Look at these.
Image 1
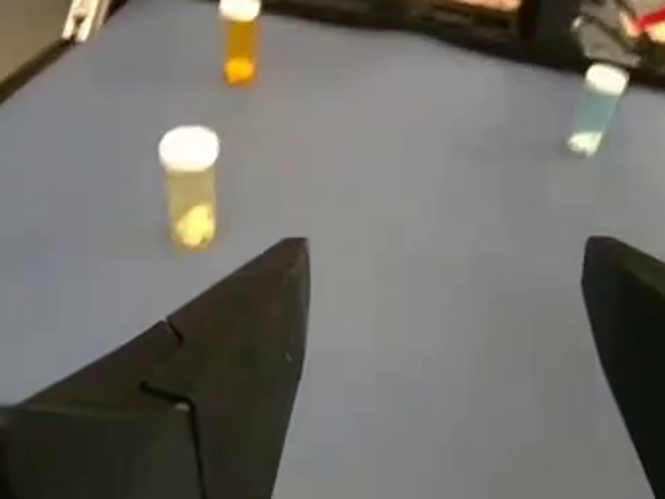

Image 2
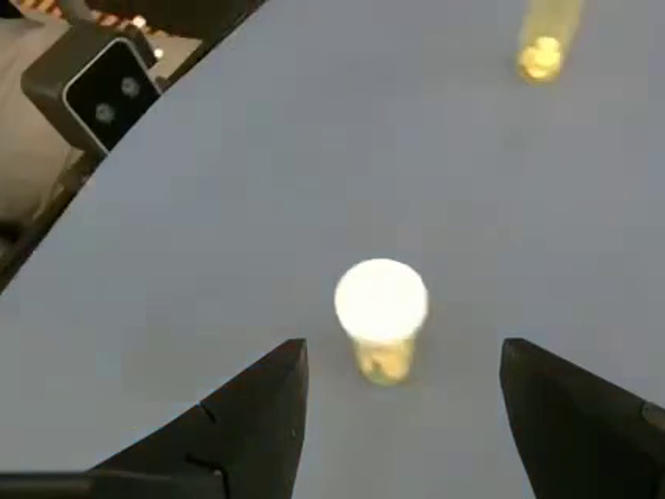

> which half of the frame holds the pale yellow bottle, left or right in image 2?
Right
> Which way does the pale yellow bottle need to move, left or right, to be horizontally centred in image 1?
Right
